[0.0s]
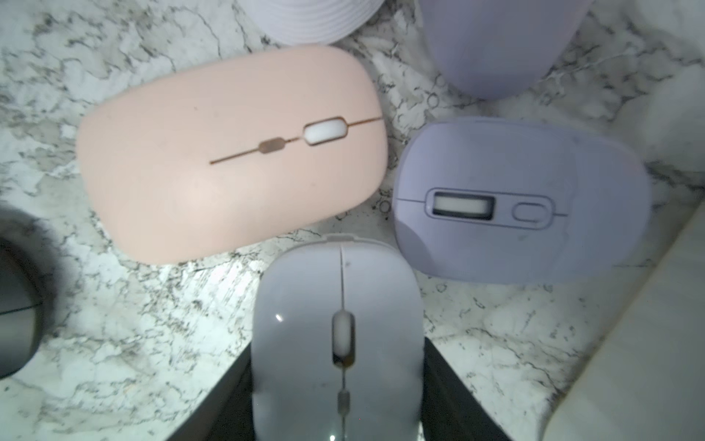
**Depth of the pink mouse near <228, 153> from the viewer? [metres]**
0.080

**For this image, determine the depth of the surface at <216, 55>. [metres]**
0.094

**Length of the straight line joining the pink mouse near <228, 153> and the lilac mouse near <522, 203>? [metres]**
0.099

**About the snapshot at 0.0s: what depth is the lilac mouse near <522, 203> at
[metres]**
0.084

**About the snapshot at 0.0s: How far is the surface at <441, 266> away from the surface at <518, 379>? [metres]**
0.093

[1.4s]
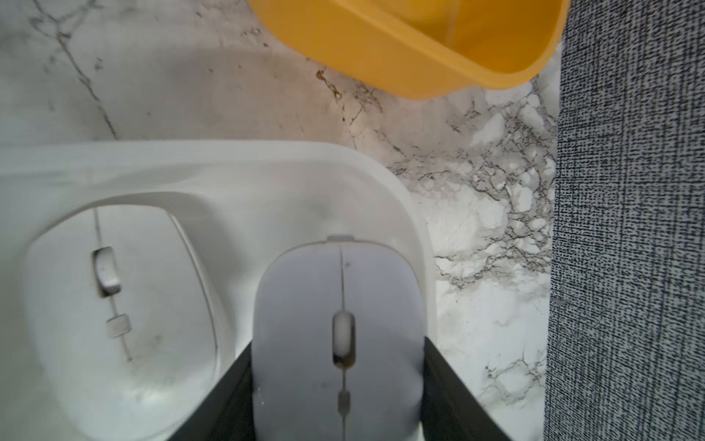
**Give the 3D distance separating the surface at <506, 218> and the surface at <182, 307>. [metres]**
0.241

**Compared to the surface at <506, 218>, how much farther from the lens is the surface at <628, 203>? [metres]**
0.034

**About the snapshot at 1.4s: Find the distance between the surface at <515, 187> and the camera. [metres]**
0.217

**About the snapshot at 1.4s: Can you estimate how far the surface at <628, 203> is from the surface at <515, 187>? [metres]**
0.141

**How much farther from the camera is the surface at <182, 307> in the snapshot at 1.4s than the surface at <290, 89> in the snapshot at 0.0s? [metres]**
0.026

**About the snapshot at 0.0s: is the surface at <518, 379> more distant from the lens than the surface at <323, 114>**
yep

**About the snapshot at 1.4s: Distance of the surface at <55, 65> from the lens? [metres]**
0.100

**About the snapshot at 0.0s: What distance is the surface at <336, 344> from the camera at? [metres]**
0.065

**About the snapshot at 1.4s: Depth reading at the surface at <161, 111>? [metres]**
0.114

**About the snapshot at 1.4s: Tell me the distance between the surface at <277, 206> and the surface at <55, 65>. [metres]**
0.102

